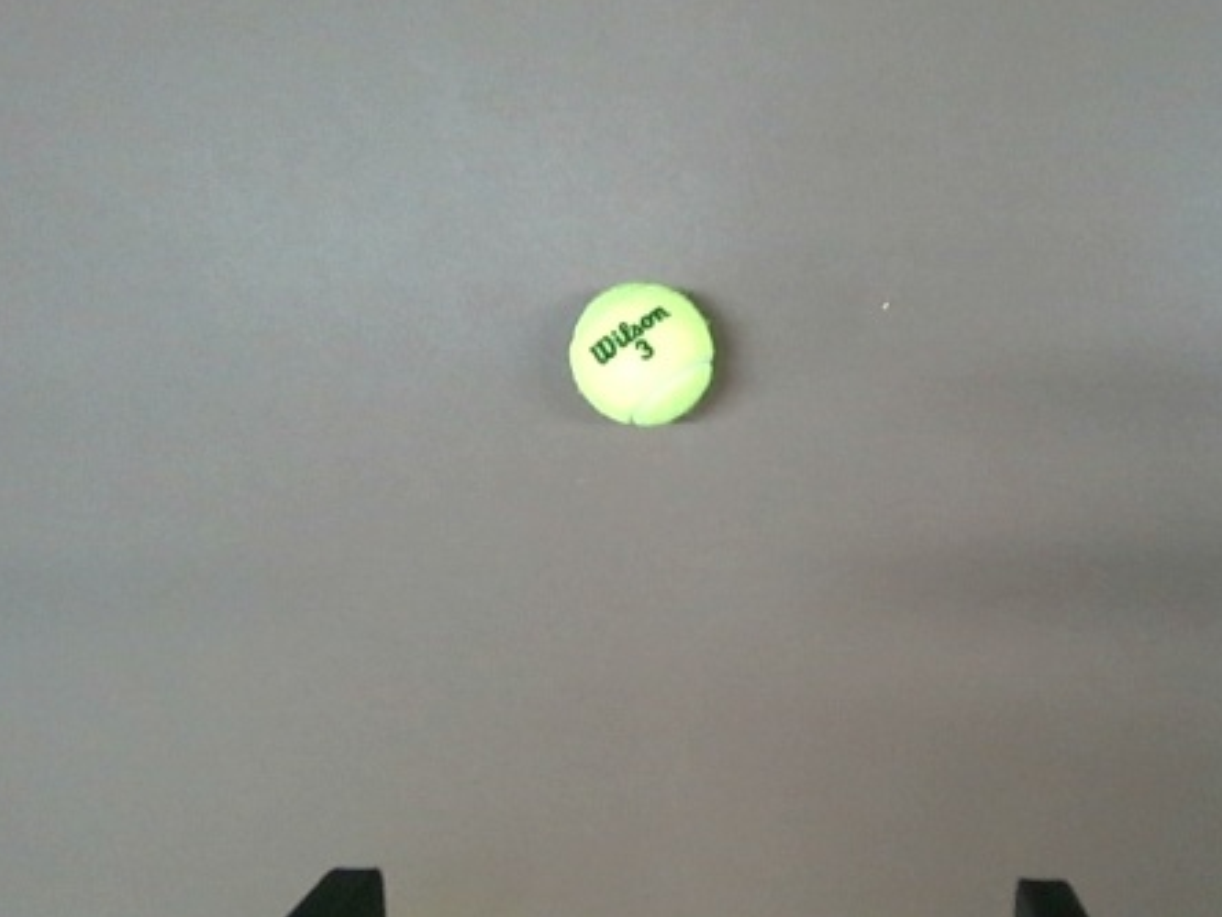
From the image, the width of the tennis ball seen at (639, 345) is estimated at 0.066 m.
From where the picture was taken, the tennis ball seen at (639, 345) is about 0.495 m away.
